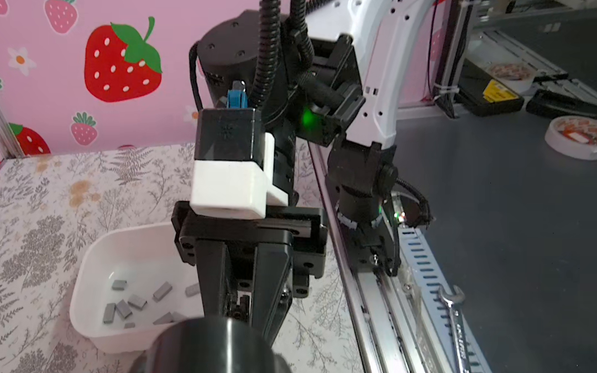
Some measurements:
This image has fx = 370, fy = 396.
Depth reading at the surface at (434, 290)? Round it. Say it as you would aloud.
fifty-six centimetres

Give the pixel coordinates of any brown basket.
no brown basket visible

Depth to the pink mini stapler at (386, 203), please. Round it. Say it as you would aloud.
pink mini stapler not found

